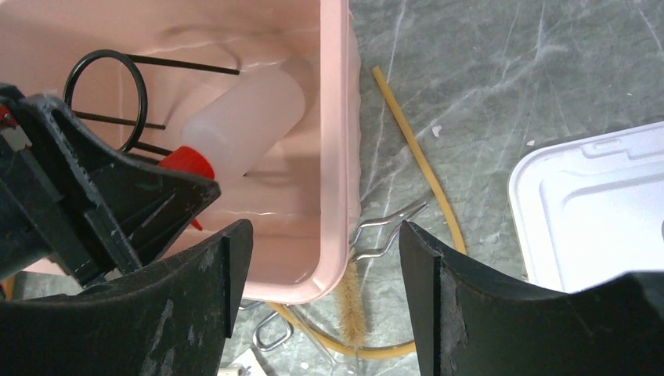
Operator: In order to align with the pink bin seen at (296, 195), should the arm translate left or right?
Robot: Going by the photo, left.
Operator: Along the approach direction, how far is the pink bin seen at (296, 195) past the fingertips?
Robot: Around 132 mm to go.
